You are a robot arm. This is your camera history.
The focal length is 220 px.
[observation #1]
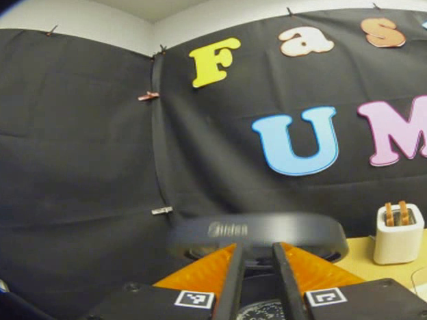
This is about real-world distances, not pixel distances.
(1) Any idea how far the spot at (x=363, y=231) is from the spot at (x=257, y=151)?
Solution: around 577mm
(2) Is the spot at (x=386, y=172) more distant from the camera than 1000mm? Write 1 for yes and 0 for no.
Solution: 0
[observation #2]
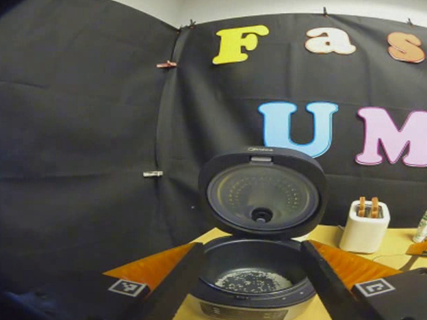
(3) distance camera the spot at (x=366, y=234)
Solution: around 501mm
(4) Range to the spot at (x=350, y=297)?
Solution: around 60mm
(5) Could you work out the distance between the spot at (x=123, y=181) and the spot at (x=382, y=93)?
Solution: around 1278mm
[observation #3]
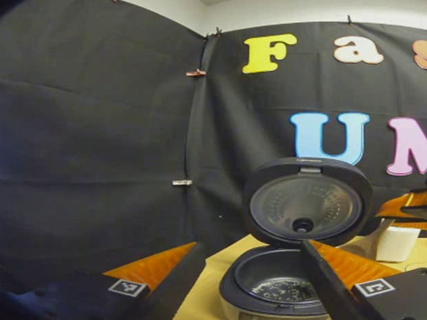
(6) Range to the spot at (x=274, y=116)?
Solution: around 928mm
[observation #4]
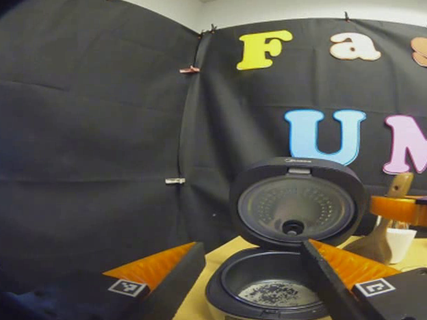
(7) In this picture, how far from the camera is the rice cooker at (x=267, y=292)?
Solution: around 383mm
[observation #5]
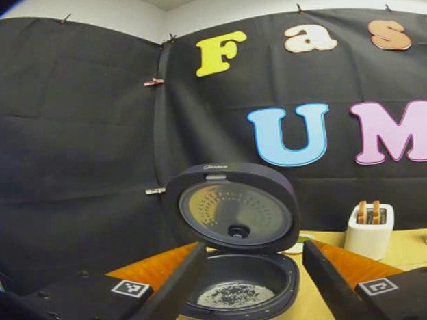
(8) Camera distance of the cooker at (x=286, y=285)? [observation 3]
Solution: around 400mm
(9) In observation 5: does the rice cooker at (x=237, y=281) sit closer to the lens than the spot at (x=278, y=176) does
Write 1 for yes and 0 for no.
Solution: 0
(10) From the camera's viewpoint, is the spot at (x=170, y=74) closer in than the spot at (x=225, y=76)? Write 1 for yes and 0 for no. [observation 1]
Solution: 0
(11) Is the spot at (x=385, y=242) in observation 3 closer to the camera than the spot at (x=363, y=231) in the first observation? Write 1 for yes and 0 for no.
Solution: 1
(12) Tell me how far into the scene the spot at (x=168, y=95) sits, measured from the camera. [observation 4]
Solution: around 1066mm
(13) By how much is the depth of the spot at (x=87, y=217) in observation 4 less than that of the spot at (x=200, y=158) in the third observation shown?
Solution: 336mm
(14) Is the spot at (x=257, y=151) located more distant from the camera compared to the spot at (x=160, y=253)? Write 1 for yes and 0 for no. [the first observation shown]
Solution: 0
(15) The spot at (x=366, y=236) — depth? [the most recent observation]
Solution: around 446mm
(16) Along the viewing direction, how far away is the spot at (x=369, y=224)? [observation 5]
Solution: around 459mm
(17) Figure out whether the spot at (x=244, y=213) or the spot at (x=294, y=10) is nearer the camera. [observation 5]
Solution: the spot at (x=244, y=213)
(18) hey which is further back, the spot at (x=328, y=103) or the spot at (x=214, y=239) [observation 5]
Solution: the spot at (x=328, y=103)
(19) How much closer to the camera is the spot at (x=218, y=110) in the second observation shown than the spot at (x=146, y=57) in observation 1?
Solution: 155mm
